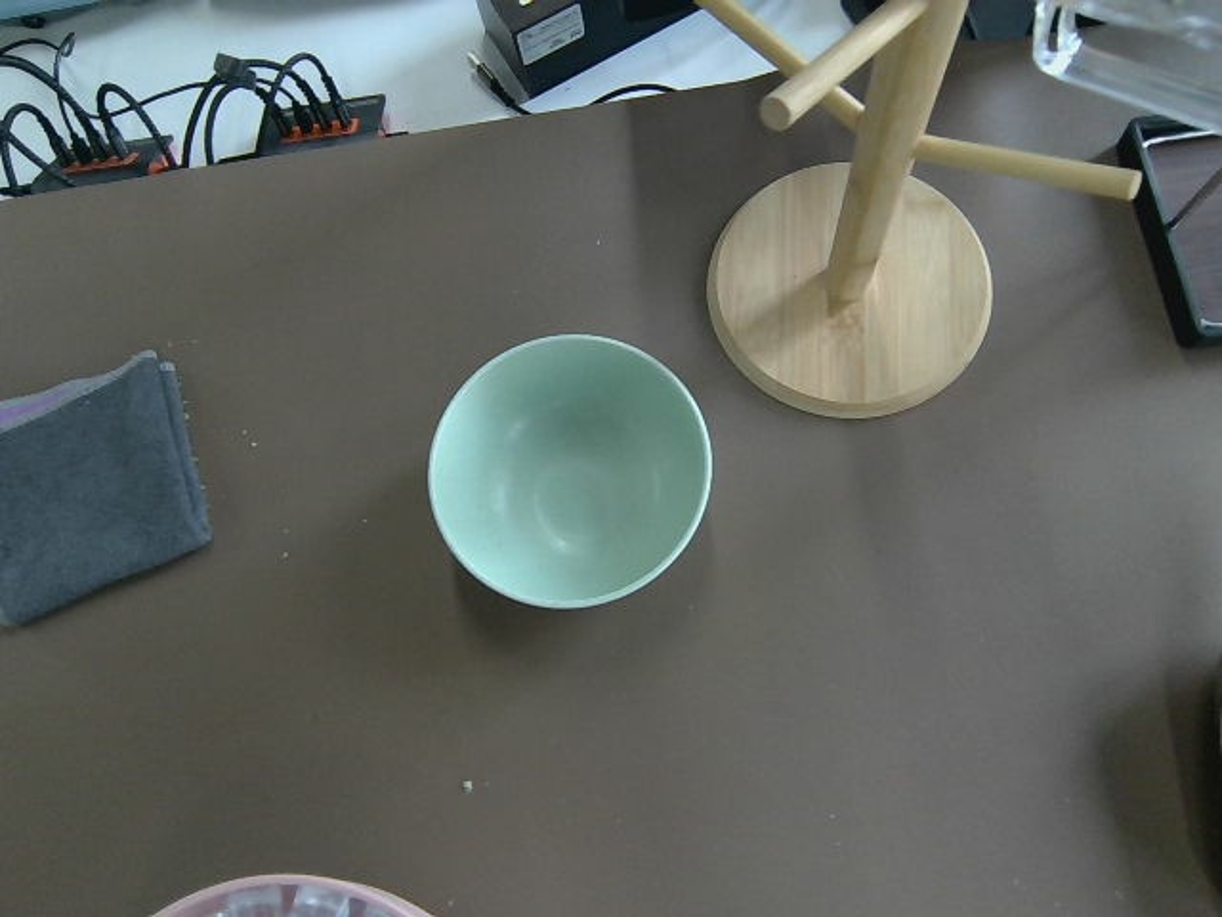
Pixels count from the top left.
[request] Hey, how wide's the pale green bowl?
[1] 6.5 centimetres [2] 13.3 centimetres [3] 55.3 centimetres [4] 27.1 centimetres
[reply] 2
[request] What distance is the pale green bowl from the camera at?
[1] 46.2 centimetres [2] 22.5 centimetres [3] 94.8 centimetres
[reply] 1
